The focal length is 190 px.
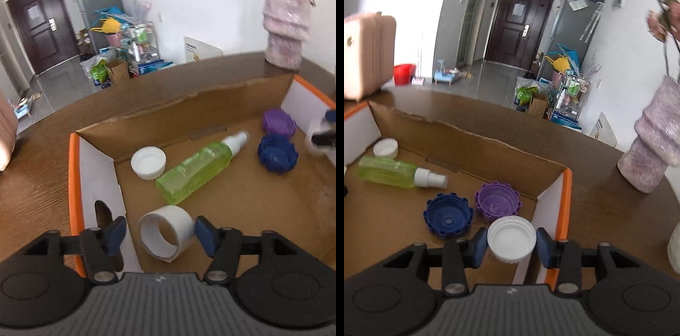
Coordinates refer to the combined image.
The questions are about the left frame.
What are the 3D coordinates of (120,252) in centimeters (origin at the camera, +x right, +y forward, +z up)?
(-3.9, 14.4, -6.9)

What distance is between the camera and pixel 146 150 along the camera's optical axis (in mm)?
228

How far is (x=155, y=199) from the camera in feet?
0.668

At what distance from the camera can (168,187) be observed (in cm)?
18.1

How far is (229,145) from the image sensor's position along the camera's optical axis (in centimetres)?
20.8

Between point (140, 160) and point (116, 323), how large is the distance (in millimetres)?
192

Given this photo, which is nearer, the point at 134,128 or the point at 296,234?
the point at 296,234

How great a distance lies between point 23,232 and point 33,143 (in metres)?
0.188

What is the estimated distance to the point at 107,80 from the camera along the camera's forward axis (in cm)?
203.7

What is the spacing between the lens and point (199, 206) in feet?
0.632

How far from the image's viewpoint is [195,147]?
0.244 meters

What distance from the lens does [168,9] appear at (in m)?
1.107

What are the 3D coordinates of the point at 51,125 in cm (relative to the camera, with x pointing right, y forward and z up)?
(-23.6, 33.6, 9.0)

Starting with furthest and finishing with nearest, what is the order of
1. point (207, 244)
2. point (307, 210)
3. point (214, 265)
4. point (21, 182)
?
1. point (21, 182)
2. point (307, 210)
3. point (207, 244)
4. point (214, 265)

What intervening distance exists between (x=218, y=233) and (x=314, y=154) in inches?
8.55

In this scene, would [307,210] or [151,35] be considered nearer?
[307,210]

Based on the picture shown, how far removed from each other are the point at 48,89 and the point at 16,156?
2.930 metres
